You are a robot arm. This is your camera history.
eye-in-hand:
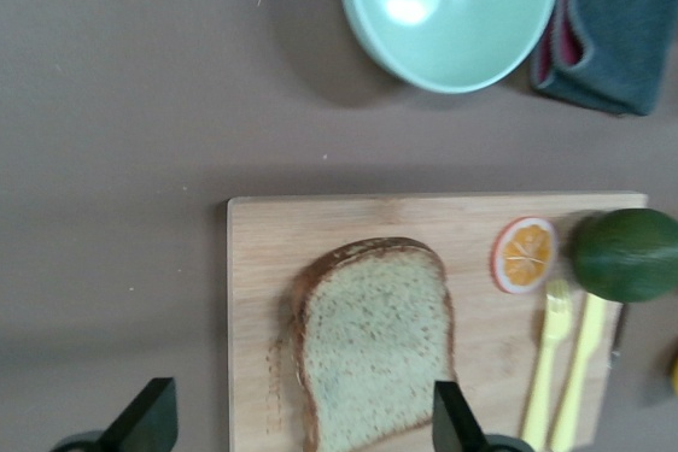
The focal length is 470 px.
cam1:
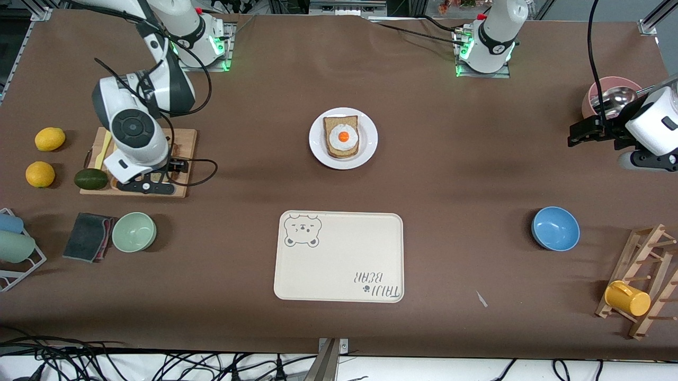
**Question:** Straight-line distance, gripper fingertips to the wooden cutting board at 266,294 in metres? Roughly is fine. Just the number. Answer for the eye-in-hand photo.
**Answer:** 0.12

